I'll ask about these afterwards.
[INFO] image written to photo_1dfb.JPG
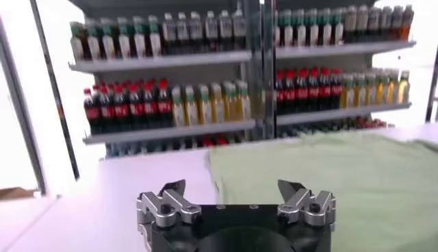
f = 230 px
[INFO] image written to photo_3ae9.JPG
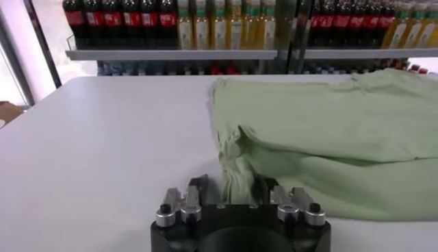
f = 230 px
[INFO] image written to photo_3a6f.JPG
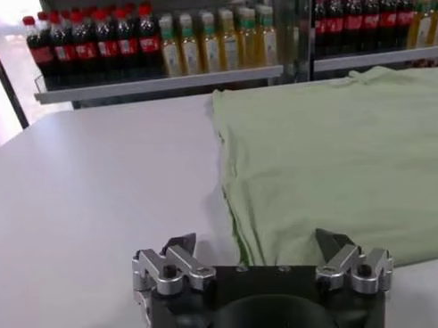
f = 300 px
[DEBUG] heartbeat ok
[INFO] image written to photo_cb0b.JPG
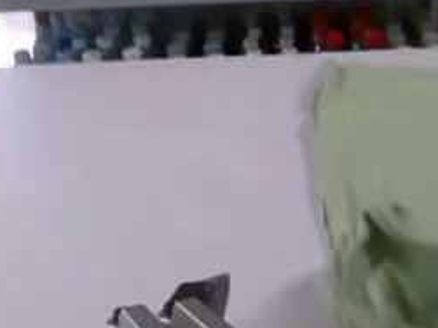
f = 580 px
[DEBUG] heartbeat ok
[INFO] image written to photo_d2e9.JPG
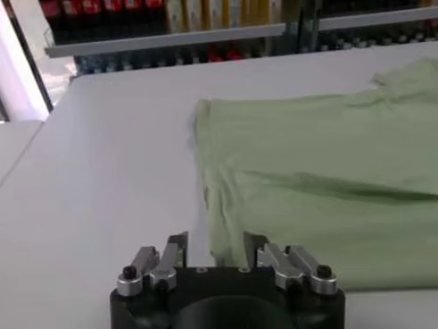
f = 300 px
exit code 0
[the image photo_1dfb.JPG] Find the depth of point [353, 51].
125.8 centimetres.
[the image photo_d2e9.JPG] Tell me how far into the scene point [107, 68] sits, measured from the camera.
120.1 centimetres.
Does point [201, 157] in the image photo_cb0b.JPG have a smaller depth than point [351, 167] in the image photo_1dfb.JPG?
Yes.
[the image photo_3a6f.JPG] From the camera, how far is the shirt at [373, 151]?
31.2 centimetres.
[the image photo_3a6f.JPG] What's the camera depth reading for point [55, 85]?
107.2 centimetres.
